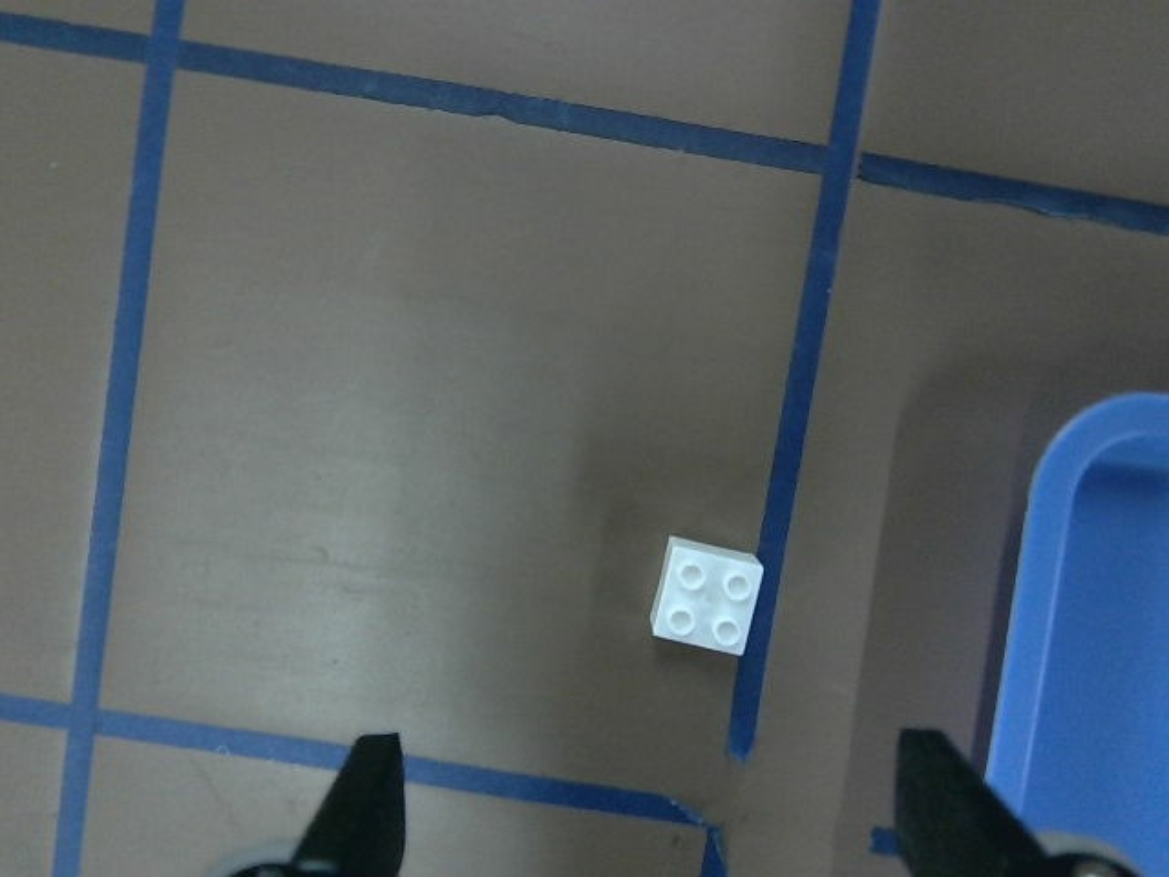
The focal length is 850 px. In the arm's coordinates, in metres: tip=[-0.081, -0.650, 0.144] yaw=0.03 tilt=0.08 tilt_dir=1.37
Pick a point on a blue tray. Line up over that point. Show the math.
Blue tray: pixel (1078, 766)
Spot straight below the gripper: (619, 582)
Error right in the image ≈ 0.169 m
Error up in the image ≈ -0.073 m
Image right, in the arm's axes = (cos(yaw), sin(yaw)) = (cos(0.03), sin(0.03)) = (1.000, 0.030)
Image up, in the arm's axes = (-sin(yaw), cos(yaw)) = (-0.030, 1.000)
Move = error right × image right + error up × image up = 0.169 × (1.000, 0.030) + (-0.073) × (-0.030, 1.000) = (0.171, -0.068) m
New position = tip + move = (-0.081, -0.650) + (0.171, -0.068) = (0.090, -0.718) m
Length of the move = √(0.171² + (-0.068)²) = 0.184 m
Lined up before moving (within 0.02 m)? 0.184 ≥ 0.02, so no
